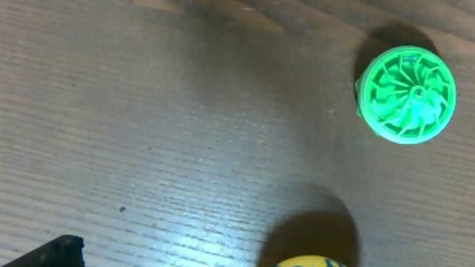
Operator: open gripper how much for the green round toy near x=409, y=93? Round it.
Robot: 5 centimeters
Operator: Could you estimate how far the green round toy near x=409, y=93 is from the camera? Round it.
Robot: 22 centimeters
